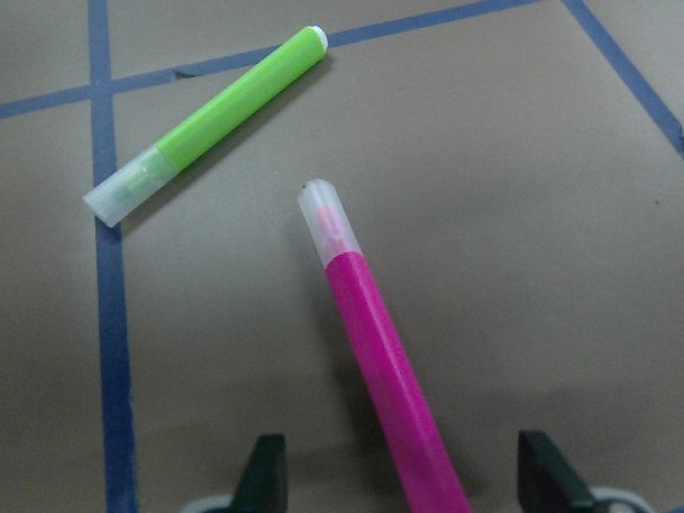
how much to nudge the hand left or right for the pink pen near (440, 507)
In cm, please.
Best guess: 1.0 cm to the right.
